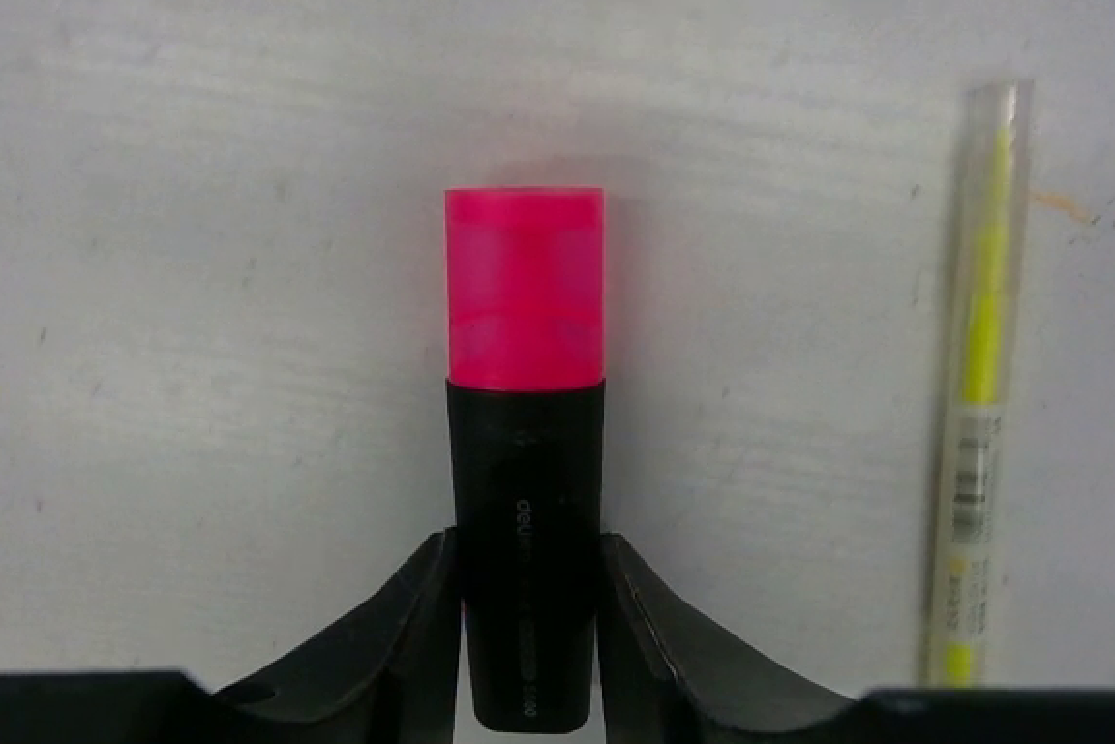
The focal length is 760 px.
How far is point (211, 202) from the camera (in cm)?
13.9
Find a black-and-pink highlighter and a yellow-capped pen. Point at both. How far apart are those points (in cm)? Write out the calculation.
Black-and-pink highlighter: at (523, 247), depth ≈ 11.7 cm
Yellow-capped pen: at (995, 175), depth ≈ 12.8 cm
Offset in the image plane ≈ 8.2 cm
Depth offset = 12.8 − 11.7 = 1.1 cm
Total distance = √(offset in the image plane² + depth offset²) = √(8.2² + 1.1²) = 8.3 cm
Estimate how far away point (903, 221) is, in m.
0.132
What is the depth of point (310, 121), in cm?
13.3
